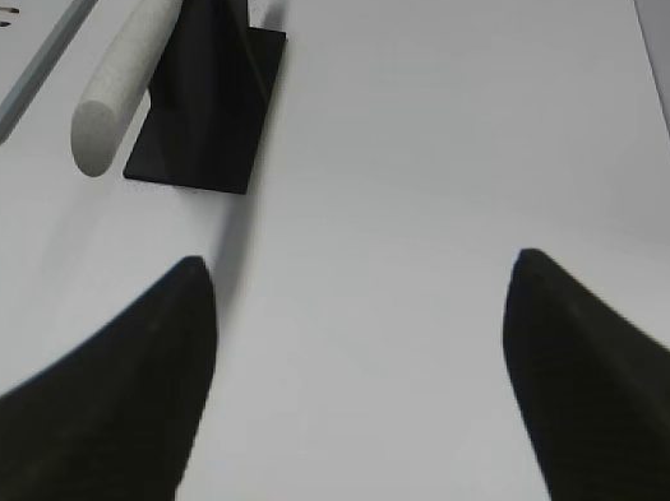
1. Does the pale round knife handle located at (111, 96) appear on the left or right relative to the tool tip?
Left.
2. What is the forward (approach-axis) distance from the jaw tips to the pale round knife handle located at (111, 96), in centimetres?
Around 14.2 cm.
